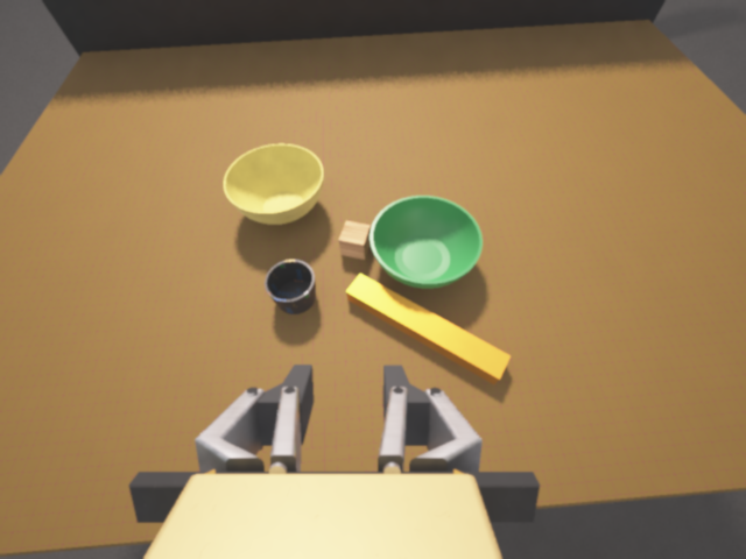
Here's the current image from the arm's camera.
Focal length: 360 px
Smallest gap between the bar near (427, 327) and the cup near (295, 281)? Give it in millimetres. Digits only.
33
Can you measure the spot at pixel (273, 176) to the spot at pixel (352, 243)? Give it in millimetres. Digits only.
163
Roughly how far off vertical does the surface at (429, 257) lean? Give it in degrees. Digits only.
90
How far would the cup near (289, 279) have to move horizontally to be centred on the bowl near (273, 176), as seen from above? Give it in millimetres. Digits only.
138
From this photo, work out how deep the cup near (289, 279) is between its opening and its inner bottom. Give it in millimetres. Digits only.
33
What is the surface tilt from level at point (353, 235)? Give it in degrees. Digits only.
1
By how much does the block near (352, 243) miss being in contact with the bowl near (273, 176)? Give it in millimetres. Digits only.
43
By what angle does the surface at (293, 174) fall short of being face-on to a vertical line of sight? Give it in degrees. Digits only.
49
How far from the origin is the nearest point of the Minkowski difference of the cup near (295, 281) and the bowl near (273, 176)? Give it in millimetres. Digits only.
55
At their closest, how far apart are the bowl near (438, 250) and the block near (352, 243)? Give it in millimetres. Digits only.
8
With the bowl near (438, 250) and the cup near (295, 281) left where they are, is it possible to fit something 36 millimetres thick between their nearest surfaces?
yes
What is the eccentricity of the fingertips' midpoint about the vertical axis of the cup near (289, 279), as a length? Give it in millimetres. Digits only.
166
